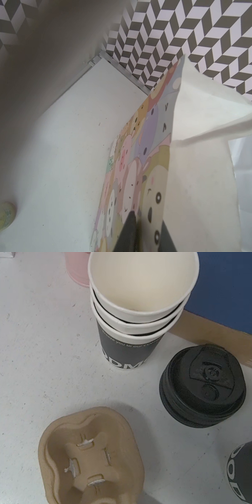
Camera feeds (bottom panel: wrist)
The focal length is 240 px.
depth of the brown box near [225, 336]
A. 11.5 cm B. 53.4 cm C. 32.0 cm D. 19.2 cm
C
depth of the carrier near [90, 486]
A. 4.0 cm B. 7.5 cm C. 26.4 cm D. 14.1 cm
C
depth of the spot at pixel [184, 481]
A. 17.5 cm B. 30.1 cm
B
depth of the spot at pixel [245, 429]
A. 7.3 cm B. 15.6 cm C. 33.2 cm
C
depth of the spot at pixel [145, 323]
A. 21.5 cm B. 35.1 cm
A
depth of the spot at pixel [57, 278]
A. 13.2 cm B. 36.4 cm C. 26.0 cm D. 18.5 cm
B
